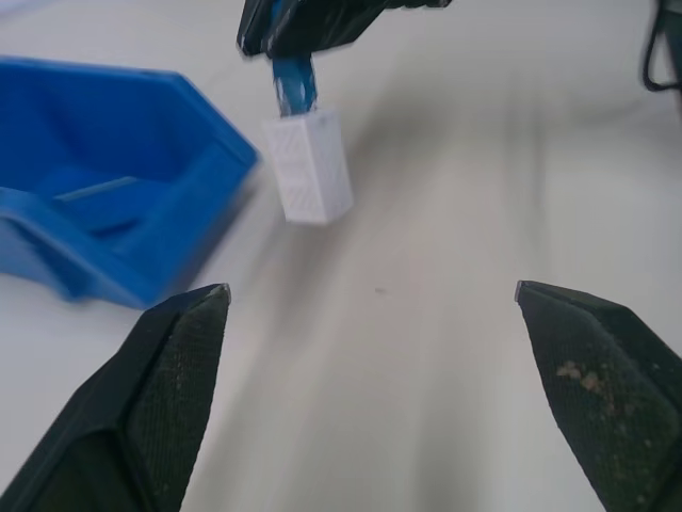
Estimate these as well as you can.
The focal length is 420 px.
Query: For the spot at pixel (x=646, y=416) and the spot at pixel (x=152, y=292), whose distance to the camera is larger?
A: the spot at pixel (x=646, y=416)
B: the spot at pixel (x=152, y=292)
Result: B
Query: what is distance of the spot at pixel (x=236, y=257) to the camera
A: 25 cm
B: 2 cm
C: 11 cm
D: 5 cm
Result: A
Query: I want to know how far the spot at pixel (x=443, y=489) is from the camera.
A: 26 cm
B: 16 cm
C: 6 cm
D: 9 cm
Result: B
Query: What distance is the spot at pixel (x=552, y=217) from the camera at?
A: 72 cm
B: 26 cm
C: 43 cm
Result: B
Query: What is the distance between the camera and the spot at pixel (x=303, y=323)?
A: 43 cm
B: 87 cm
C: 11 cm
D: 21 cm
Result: D
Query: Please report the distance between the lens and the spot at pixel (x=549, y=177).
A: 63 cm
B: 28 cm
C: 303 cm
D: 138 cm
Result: B
